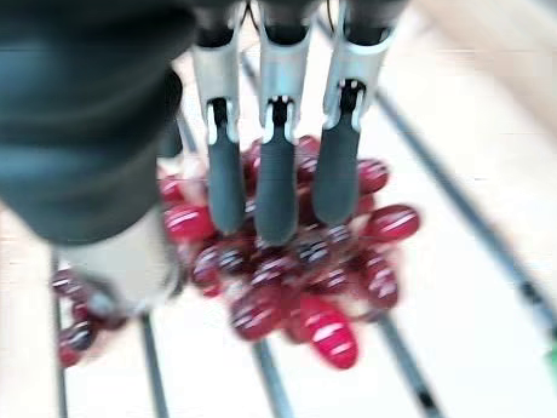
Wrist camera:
Is point (373, 28) less than 70 millimetres away from where the picture was taken? (yes/no)
Answer: No
Point (150, 86) vs point (334, 148): is the first one farther from the camera? (yes/no)
Answer: No
What depth would a depth sensor at the camera report for point (104, 137)?
Answer: Roughly 70 millimetres
What is the Euclidean distance between point (5, 135) and point (104, 137)?
Answer: Roughly 17 millimetres
Can you tell how far point (120, 86) is from the camera?
Answer: Roughly 59 millimetres
Quick one: depth of point (5, 135)?
Answer: Roughly 63 millimetres
Estimate depth: point (390, 81).
Answer: Roughly 303 millimetres
